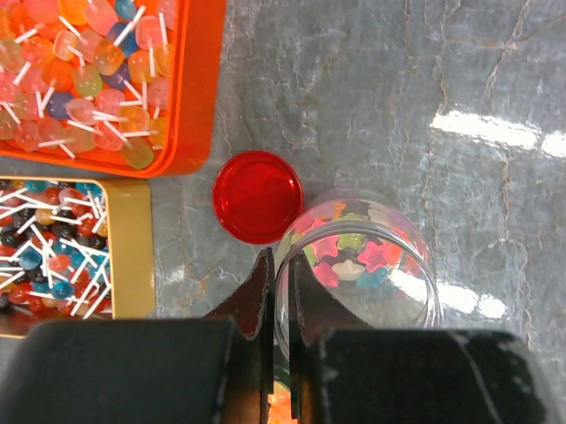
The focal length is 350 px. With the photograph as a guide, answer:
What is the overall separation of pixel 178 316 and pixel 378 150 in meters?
0.201

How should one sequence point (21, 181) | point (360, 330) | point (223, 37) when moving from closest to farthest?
point (360, 330)
point (223, 37)
point (21, 181)

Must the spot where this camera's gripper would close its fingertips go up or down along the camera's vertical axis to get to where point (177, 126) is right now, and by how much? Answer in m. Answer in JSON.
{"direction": "up", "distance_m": 0.069}

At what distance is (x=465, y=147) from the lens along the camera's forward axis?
0.225 m

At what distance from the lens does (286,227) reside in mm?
246

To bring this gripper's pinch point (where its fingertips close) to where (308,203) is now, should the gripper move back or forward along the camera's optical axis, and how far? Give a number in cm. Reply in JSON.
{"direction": "forward", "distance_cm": 9.9}

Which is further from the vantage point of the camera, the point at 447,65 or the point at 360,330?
the point at 447,65

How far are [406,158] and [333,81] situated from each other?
7.1cm

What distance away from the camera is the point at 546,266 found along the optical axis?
0.227 meters

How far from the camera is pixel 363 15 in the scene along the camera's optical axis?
0.224 meters

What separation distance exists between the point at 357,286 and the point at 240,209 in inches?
4.89

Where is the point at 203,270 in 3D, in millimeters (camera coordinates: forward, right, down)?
(269, -65, 45)

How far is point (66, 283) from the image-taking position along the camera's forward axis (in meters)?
0.269

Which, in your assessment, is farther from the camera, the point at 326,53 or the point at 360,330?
the point at 326,53

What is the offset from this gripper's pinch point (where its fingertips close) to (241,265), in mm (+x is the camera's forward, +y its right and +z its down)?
(114, -33, 21)

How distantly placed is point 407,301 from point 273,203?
12.5 centimetres

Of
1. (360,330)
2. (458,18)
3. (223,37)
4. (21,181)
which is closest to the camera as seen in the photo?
(360,330)

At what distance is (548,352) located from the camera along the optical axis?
23.4 cm

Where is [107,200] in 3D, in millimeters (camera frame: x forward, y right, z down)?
(218, -114, -8)

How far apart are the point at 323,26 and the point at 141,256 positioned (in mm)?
208

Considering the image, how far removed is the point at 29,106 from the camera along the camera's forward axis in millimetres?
263

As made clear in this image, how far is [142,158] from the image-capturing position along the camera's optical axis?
0.254 m

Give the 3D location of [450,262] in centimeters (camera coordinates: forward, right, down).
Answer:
(23.7, 11.1, 3.4)

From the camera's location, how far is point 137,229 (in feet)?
0.826

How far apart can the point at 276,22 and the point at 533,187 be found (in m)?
0.202

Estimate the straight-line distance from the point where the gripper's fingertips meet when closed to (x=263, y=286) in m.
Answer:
0.050
